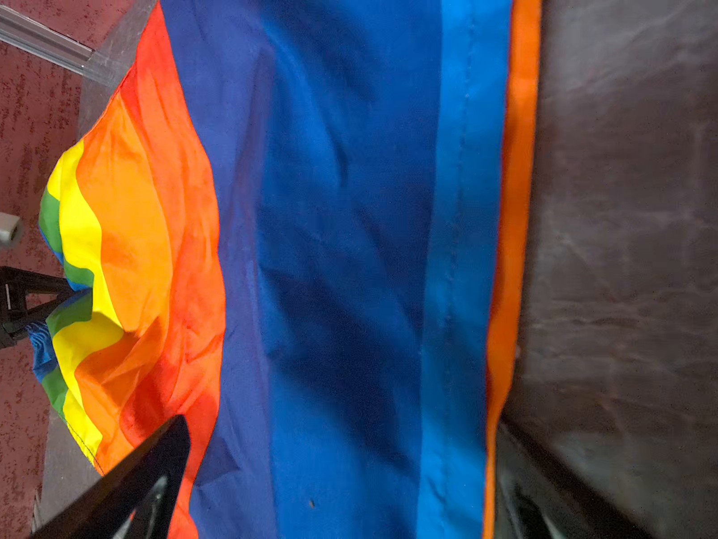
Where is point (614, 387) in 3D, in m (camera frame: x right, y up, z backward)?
(0.066, -0.029, -0.087)

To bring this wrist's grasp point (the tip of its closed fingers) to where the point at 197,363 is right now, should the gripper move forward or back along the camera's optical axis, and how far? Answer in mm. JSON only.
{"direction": "forward", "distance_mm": 79}

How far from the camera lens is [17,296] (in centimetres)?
29.7

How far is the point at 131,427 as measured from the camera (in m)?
0.183

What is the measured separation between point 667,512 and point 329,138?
0.419 ft

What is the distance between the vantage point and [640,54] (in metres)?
0.086

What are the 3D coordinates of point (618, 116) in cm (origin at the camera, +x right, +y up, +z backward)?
(7.0, 3.9, -8.8)

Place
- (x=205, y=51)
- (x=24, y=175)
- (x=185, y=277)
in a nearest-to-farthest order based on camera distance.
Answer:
(x=205, y=51), (x=185, y=277), (x=24, y=175)

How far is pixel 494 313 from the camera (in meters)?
0.098

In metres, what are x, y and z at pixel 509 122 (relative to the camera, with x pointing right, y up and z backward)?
(0.045, 0.042, -0.096)

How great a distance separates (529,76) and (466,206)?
4.1 cm

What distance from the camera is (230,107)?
0.379 ft

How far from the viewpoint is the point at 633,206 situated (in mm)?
86

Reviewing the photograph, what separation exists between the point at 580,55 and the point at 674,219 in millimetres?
49

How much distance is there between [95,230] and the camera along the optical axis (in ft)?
0.662

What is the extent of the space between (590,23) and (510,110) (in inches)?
1.14

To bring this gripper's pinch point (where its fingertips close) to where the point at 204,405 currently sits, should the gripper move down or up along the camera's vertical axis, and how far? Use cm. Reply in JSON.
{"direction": "down", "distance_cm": 2.7}

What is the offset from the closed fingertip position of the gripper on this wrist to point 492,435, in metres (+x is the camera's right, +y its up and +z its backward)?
(0.050, 0.001, -0.001)

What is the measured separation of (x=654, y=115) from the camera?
0.084 metres

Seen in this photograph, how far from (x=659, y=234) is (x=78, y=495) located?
1.890 feet

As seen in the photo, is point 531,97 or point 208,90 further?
point 208,90

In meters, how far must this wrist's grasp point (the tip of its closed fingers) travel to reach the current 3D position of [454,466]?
0.042

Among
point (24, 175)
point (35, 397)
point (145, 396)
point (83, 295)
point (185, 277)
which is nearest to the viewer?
point (185, 277)

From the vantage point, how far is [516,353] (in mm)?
99

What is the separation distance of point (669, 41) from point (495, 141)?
43 millimetres

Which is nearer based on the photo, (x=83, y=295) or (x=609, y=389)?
(x=609, y=389)

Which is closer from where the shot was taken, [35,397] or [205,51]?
[205,51]
